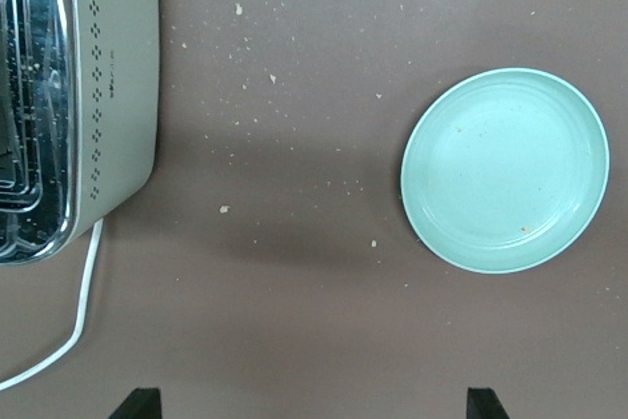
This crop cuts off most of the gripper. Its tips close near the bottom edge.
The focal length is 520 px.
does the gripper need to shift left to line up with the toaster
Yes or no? yes
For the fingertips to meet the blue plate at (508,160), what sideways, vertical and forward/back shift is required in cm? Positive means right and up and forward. (16.4, 7.3, 34.2)
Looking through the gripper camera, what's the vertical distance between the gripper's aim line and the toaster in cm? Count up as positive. 13.9
